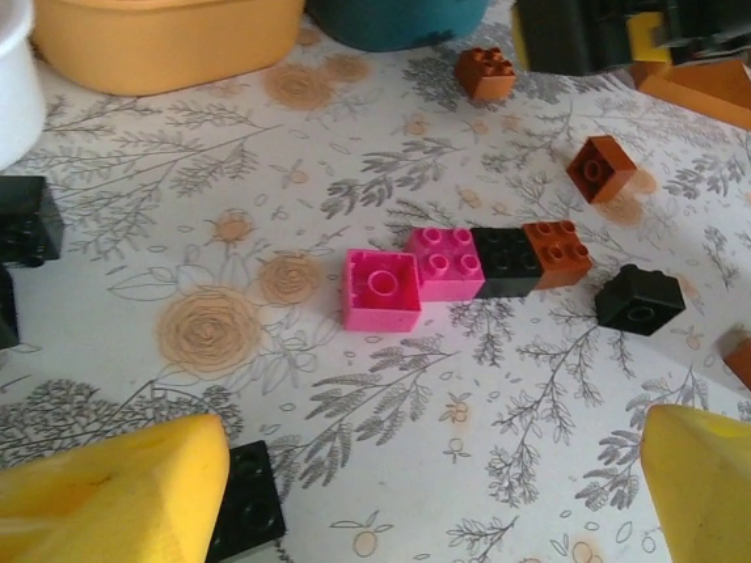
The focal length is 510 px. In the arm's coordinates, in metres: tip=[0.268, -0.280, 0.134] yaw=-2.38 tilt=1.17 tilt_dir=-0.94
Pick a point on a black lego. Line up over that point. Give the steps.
Black lego: pixel (249, 500)
Where the gripper would land: (339, 551)
Offset right in the image ≈ -0.033 m
Offset up in the image ≈ 0.010 m
Image right, in the arm's axes = (cos(yaw), sin(yaw)) = (cos(-2.38), sin(-2.38)) = (-0.724, -0.690)
Image up, in the arm's axes = (-sin(yaw), cos(yaw)) = (0.690, -0.724)
Move = offset right × image right + offset up × image up = -0.033 × (-0.724, -0.690) + 0.010 × (0.690, -0.724) = (0.031, 0.016) m
Target = tip + move = (0.268, -0.280) + (0.031, 0.016) = (0.299, -0.264) m
Length of the move = √(0.031² + 0.016²) = 0.035 m
Lined up already (within 0.02 m)? 0.035 ≥ 0.02, so no
